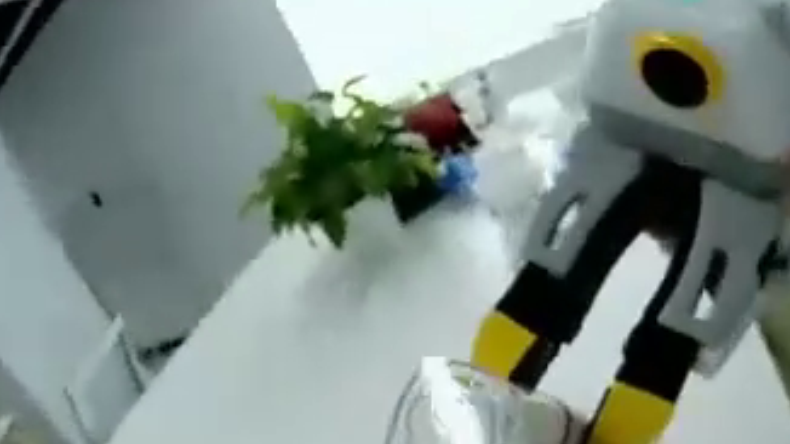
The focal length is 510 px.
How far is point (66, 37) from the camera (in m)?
2.062
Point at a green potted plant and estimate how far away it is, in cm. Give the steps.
Position in the image: (347, 156)
Endpoints: (256, 208), (393, 107)
Size in the image = sqrt((393 - 256)^2 + (208 - 107)^2) = 170 px
Actual size: about 34.5 cm
Depth = focal length * actual size / size in the image = 510 * 34.5 / 170 = 103.5 cm
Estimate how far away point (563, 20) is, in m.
2.001
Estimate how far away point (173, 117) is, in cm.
231.7
